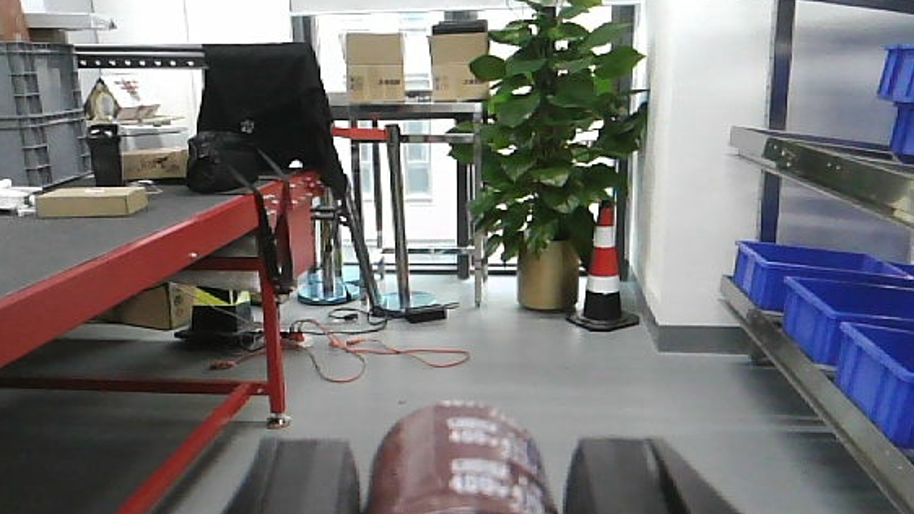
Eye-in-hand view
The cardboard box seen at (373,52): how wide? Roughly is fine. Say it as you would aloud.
Twenty-two centimetres
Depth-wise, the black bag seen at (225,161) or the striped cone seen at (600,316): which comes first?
The black bag
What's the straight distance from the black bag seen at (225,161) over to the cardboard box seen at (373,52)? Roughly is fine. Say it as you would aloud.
One hundred sixteen centimetres
